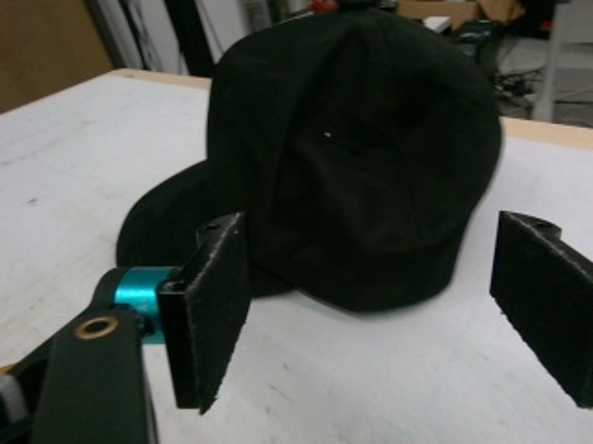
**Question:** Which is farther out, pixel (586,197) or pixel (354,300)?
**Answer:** pixel (586,197)

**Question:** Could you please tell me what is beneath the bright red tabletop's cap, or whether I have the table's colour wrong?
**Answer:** The tabletop is actually whitish rather than bright red, and the cap is resting directly on it.

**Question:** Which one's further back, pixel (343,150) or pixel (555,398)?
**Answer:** pixel (343,150)

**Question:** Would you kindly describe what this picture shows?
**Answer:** A dark cap rests on a pale tabletop between the two black jaws of a gripper, with a cluttered room and some cables in the background.

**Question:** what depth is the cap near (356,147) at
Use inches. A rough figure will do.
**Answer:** 8 inches

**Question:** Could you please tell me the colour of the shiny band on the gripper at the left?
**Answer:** The shiny band is teal blue.

